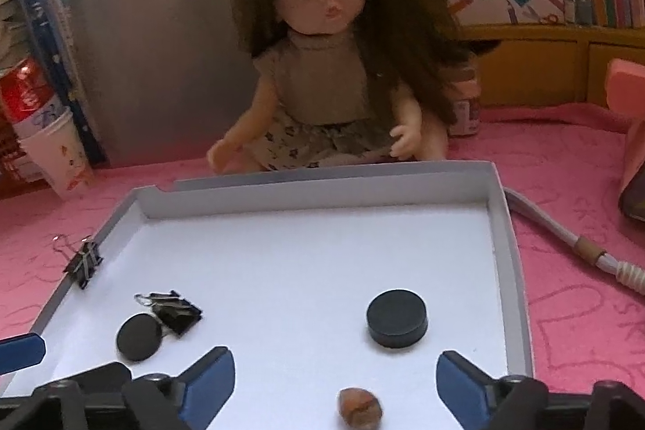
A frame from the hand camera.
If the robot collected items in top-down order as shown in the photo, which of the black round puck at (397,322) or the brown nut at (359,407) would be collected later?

the brown nut

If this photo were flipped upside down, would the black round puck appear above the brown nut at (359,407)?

no

